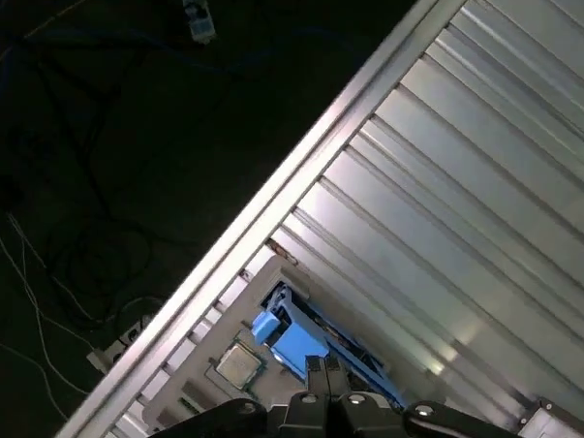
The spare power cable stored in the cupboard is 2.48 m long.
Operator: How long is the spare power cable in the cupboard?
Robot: 2.48 m
Operator: How far away does the spot at (290, 341) sit from the point where this was shot? A rough figure will do.
Robot: approximately 213 mm
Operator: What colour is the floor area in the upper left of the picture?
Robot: It is very dark, almost black.
Operator: The spot at pixel (515, 415) is how far from the camera? A rough figure will do.
Robot: approximately 364 mm
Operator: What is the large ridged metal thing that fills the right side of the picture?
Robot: It is a silver metal table top with long grooves.
Operator: What's the depth to the table at (466, 183)? A rough figure will do.
Robot: approximately 372 mm
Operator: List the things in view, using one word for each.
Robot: table, processor, tray, gripper, cables, floor
